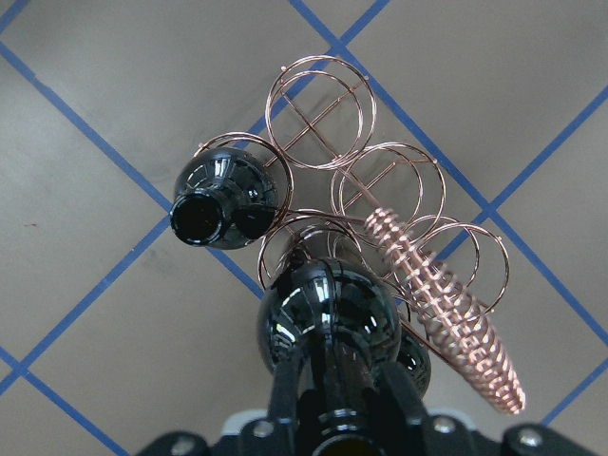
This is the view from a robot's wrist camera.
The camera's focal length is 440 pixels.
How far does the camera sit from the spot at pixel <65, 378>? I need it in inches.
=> Roughly 19 in.
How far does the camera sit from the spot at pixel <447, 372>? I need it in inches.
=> Roughly 20 in.
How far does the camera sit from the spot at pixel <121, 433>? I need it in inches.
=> Roughly 19 in.
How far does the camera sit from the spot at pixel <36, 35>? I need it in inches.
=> Roughly 17 in.
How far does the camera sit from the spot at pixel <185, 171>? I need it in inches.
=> Roughly 12 in.
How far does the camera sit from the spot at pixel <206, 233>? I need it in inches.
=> Roughly 8 in.
